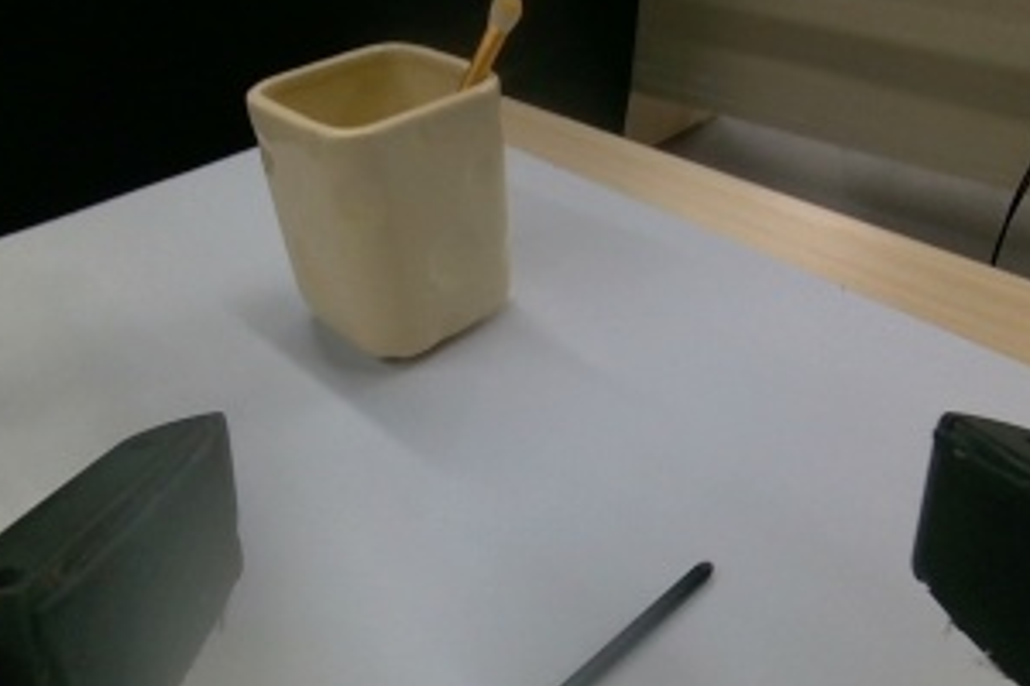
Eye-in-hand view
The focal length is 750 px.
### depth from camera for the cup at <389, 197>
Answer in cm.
It's 27.8 cm away.

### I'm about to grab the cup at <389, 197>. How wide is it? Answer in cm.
About 9.7 cm across.

